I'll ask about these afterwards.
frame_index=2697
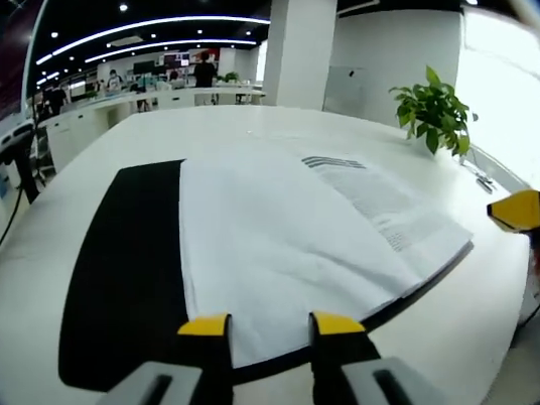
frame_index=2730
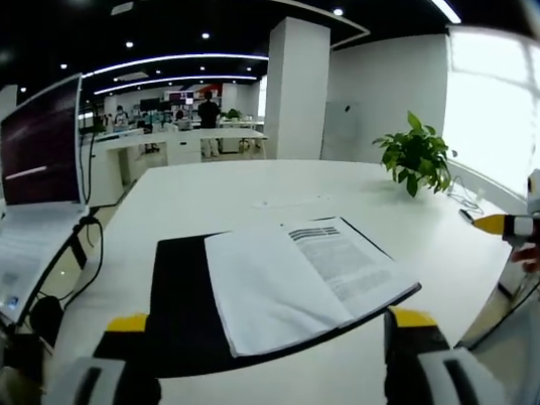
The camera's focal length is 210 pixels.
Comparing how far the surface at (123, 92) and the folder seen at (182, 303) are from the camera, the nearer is the folder seen at (182, 303).
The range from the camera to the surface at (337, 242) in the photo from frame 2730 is 45.4 centimeters.
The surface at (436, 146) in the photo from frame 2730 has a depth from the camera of 69.7 centimeters.
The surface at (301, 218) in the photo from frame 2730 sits 57.2 centimeters from the camera.
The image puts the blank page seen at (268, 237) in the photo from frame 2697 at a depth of 18.3 centimeters.
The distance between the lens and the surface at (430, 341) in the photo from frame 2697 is 10.3 centimeters.
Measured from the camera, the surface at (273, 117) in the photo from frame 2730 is 291.1 centimeters away.
